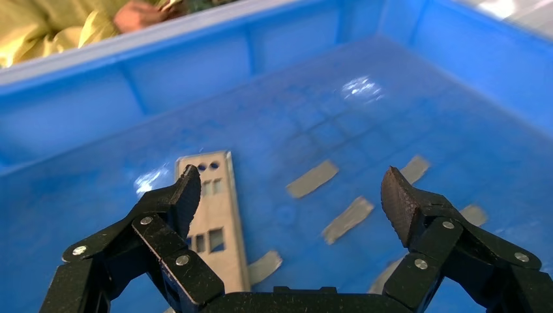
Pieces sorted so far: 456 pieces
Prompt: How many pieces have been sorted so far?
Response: 456 pieces.

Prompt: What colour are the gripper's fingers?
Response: The gripper's fingers are black.

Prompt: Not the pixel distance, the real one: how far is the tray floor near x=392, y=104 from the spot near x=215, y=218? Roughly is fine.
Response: roughly 22 cm

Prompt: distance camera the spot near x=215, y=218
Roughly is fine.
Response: Depth: 22 cm.

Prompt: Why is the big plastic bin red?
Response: It isn't red; the bin is blue.

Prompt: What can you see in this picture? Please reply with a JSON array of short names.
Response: ["blue plastic bin", "metal piece with cutouts", "strips of tape", "gripper fingers", "yellowish fabric"]

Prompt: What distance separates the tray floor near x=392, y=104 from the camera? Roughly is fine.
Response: About 31 cm.

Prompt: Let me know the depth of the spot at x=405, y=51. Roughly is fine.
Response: The depth is 37 cm.

